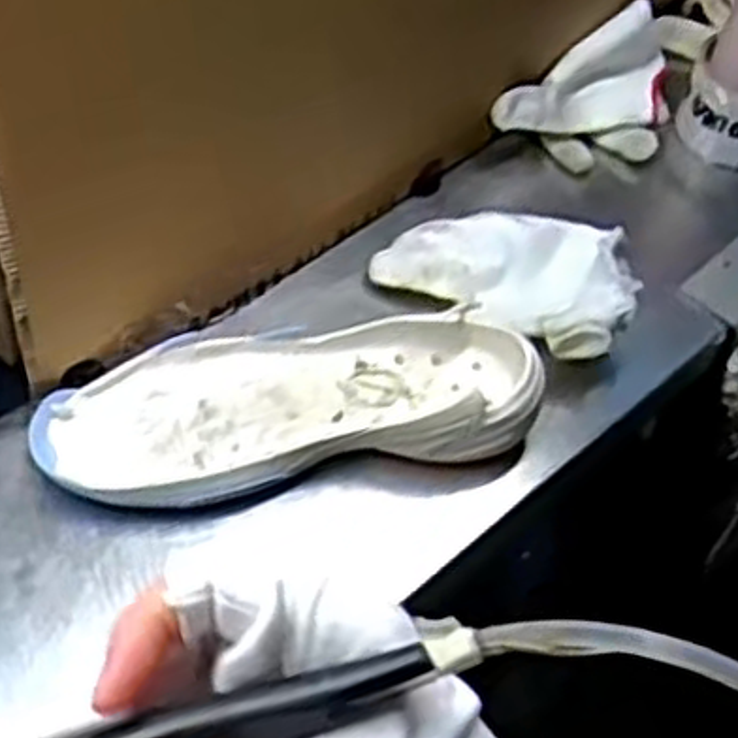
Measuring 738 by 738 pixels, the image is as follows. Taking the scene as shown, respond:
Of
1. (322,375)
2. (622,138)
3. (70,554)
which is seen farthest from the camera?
(622,138)

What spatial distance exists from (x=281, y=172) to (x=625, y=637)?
59.4cm

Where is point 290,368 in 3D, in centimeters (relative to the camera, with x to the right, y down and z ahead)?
(-4.7, 0.0, 73.2)

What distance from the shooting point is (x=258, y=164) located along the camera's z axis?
84.1cm

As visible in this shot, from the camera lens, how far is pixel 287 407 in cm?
71.7

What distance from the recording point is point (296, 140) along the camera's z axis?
83.4 centimetres

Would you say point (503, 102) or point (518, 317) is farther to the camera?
point (503, 102)

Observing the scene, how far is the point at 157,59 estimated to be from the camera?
84.9 centimetres

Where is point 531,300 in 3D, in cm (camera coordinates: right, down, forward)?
(10.4, -4.3, 80.0)

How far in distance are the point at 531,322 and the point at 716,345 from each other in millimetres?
142

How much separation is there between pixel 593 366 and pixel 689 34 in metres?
0.41

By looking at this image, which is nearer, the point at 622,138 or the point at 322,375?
the point at 322,375

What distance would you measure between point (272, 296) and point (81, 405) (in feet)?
0.49

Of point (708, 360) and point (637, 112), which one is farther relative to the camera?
point (637, 112)

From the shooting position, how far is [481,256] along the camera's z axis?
80.4cm

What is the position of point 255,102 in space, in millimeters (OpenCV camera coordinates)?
(-77, -177, 838)

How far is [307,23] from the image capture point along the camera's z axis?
0.82 metres

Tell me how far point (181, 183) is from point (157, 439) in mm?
236

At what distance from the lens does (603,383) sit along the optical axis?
0.78 metres

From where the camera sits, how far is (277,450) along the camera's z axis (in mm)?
687

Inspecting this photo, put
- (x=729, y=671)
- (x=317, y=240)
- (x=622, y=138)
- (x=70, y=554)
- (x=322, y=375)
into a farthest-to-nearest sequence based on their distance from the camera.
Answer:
(x=622, y=138) > (x=317, y=240) > (x=322, y=375) > (x=70, y=554) > (x=729, y=671)

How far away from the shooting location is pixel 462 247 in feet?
2.64

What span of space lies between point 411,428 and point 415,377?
0.05 m
